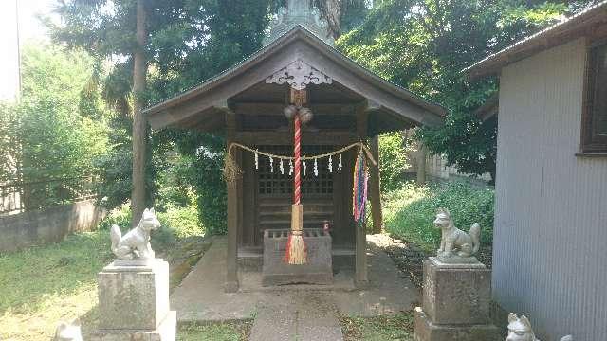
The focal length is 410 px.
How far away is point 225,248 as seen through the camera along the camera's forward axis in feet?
36.3

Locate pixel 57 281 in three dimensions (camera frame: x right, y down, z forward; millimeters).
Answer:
(-5061, 2291, 8367)

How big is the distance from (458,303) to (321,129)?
16.2 feet

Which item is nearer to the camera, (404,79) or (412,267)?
(412,267)

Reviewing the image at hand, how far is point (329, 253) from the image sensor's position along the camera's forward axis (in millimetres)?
7648

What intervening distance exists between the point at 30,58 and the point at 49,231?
82.4 feet

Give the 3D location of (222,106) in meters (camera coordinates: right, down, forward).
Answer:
(-1.32, -1.04, 6.64)

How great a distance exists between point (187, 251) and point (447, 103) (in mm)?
7769

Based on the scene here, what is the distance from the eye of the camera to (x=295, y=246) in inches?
273

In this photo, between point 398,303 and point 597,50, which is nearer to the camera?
point 597,50

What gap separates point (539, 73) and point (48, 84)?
31.5 m

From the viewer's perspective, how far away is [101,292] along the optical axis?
5031mm

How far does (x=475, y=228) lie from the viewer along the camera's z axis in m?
5.41

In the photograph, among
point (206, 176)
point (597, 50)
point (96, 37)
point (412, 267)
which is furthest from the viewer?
point (206, 176)

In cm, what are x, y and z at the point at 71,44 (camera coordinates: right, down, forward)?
(-628, -343, 1102)

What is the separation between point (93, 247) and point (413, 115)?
968cm

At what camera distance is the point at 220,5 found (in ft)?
37.4

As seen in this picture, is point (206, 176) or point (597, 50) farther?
point (206, 176)

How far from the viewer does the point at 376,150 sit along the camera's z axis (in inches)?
499

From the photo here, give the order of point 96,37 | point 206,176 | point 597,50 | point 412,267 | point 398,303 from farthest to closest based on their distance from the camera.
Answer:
point 206,176, point 96,37, point 412,267, point 398,303, point 597,50

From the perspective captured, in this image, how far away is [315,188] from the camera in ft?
30.4

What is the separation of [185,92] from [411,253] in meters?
7.20

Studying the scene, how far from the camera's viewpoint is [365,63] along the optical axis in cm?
1247
